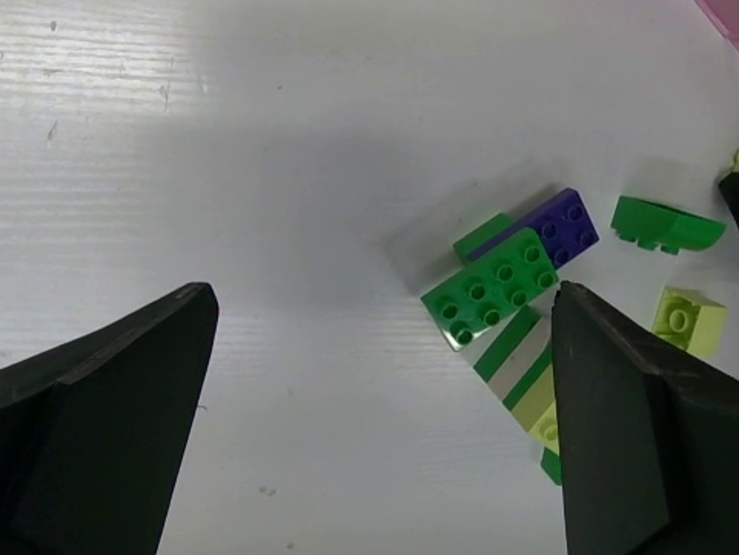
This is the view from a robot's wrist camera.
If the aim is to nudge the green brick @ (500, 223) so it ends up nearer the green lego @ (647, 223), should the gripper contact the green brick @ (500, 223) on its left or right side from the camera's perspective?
left
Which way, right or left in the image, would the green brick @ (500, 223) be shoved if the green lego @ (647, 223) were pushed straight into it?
left
